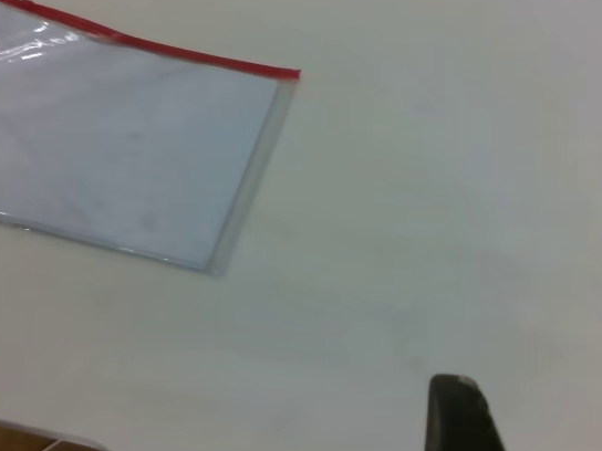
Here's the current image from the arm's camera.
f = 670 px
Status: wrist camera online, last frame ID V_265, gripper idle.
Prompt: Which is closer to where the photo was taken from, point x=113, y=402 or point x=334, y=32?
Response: point x=113, y=402

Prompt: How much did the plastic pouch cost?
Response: Can't tell from the photo.

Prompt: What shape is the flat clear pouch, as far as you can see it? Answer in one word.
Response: Rectangular

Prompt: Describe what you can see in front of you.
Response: A flat, clear plastic pouch with a red strip along its top edge lies on a pale, plain surface, partly cut off at the left. A dark gripper finger shows at the bottom right, and a bit of brown is visible in the bottom left corner. The rest of the surface is empty.

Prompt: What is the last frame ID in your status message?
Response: The last frame ID is V_265.

